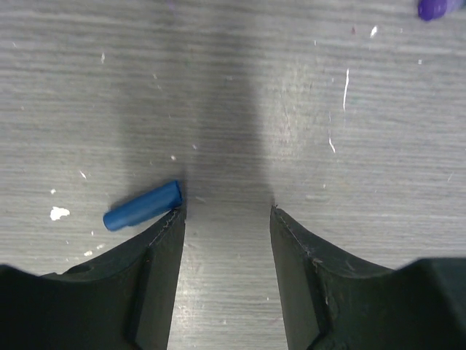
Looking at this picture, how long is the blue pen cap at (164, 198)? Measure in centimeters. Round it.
I'd guess 4 centimeters.

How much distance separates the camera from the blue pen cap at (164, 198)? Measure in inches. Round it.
It's roughly 5 inches from the lens.

